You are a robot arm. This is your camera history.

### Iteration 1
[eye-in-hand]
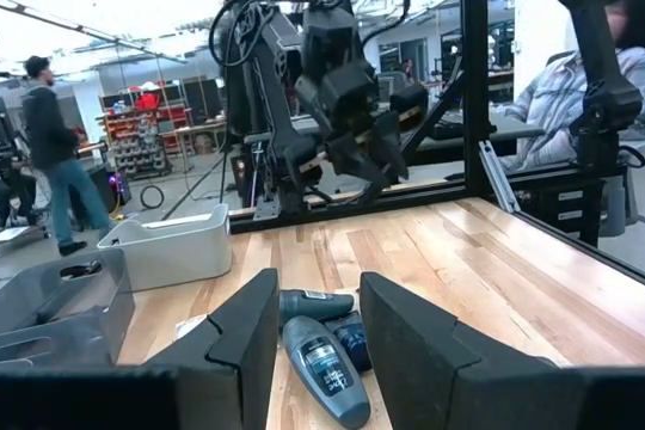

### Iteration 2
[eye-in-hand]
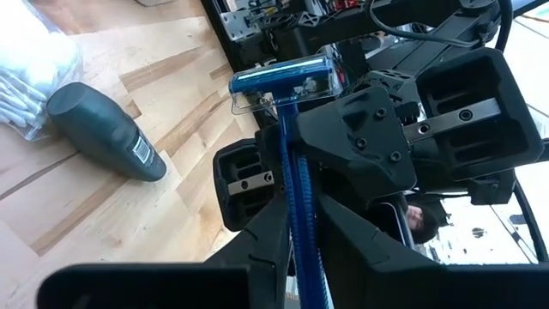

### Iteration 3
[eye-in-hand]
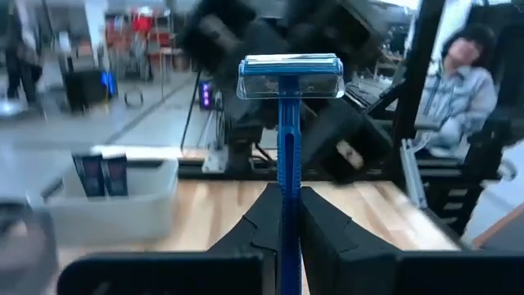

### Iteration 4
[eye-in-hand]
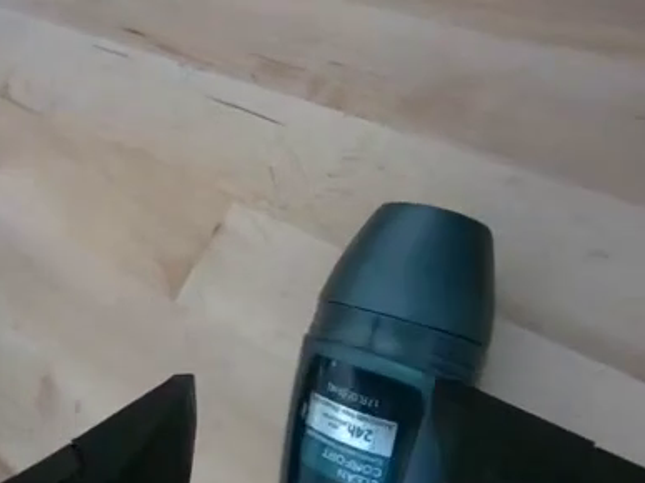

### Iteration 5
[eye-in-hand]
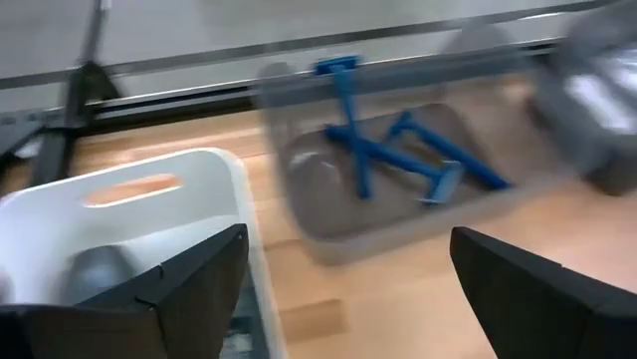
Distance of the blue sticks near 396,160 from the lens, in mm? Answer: The depth is 261 mm.
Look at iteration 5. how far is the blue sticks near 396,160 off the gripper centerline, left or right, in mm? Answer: My estimate is 50 mm to the right.
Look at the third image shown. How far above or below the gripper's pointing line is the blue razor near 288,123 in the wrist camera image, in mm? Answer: Should be 31 mm up.
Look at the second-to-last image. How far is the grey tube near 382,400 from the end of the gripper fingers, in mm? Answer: 21 mm.
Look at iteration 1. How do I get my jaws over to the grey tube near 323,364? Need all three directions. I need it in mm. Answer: Roughly 18 mm to the right, 143 mm down and 134 mm forward.
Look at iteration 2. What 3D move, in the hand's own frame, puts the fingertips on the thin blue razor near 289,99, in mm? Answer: 5 mm to the left, 40 mm up and 8 mm forward in the gripper frame.
